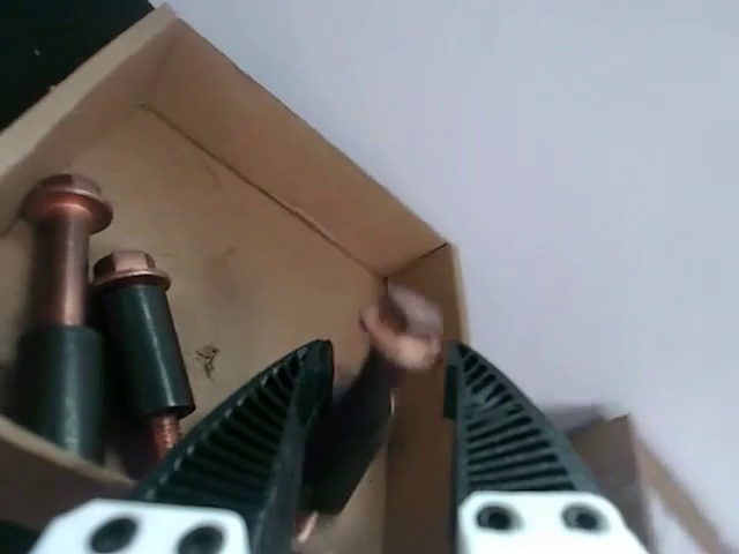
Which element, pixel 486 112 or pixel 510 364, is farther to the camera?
pixel 510 364

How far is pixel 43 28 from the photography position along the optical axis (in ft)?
0.616

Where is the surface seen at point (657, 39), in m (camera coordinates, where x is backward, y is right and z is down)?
(-0.205, 0.108, -0.093)

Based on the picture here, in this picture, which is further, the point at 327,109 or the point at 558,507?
the point at 327,109

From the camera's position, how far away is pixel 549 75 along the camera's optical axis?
0.722 feet

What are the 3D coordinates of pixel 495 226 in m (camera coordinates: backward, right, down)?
(-0.256, 0.056, -0.025)

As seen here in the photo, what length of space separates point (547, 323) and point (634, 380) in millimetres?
57

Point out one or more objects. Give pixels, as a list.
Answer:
- box floor [243, 266]

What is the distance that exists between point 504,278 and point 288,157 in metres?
0.124

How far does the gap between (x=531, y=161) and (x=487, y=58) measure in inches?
1.93

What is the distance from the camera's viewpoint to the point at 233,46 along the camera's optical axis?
0.808 feet

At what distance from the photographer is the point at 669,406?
0.282m

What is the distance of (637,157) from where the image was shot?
0.227 m

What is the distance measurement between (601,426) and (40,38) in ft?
1.002

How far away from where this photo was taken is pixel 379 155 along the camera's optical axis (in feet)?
0.829

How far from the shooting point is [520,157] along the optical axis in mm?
238

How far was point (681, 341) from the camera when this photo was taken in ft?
0.862
